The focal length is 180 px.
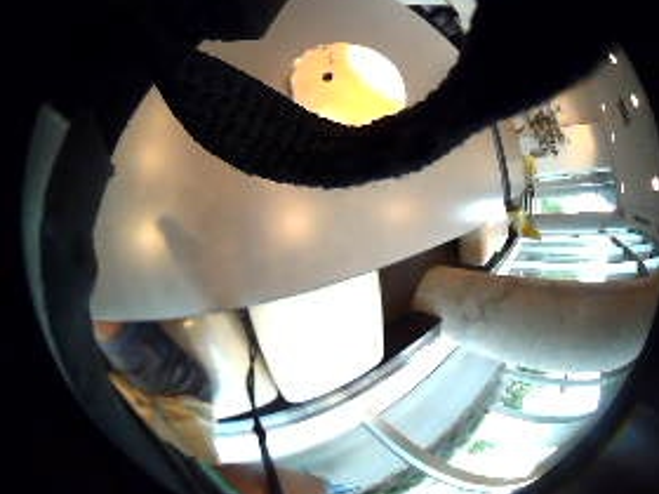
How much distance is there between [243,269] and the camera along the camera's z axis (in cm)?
14.5

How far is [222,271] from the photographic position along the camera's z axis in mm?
139

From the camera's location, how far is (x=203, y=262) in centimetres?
13.3

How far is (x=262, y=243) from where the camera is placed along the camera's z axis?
146 millimetres

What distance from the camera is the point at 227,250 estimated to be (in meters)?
0.138

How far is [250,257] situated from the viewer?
5.71 inches

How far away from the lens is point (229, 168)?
12.7 centimetres
